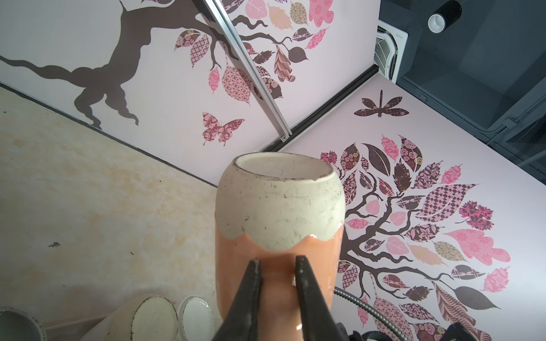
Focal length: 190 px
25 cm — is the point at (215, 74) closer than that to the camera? no
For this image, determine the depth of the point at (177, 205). 57.3 cm from the camera.
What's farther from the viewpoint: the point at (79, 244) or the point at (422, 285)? The point at (422, 285) is the farther one.
